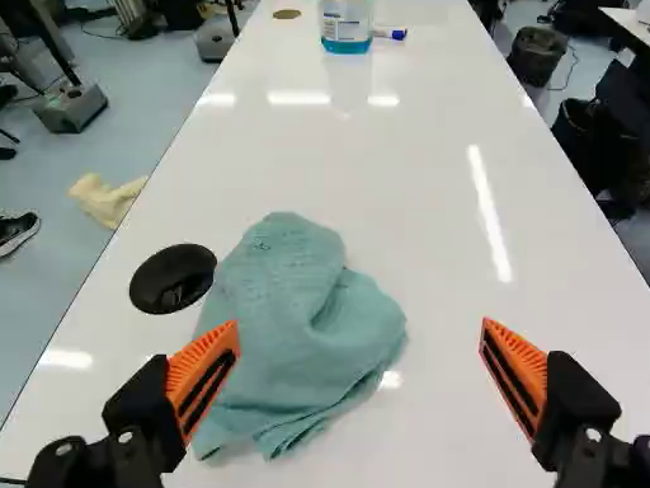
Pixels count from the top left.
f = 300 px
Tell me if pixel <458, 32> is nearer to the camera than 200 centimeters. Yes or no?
yes
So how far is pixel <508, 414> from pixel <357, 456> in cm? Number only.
12.1
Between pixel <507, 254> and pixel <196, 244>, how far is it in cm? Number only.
34.5
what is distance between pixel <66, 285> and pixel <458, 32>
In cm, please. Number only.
164.3
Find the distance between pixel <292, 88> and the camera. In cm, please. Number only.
58.1
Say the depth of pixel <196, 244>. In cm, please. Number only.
35.2
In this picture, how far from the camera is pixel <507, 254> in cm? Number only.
31.6
